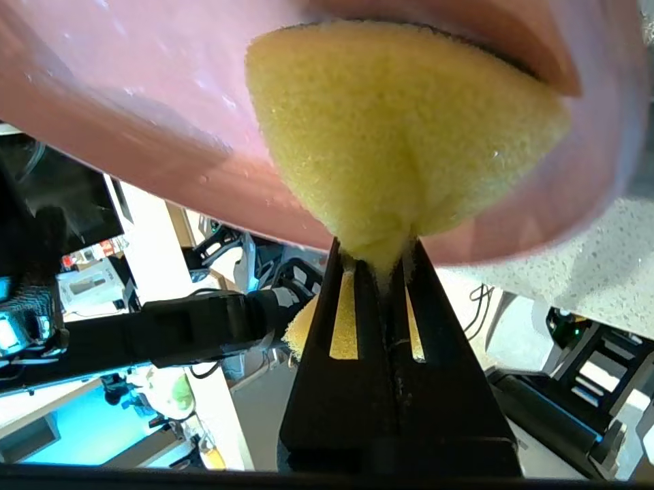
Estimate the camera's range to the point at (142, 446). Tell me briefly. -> Maybe 3324 mm.
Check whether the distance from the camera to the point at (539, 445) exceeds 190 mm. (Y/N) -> Y
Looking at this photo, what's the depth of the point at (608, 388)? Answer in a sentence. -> The point at (608, 388) sits about 846 mm away.
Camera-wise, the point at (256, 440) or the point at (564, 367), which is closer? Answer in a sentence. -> The point at (564, 367) is closest.
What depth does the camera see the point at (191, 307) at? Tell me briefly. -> 528 mm.
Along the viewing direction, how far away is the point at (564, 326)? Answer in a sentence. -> The point at (564, 326) sits about 1054 mm away.
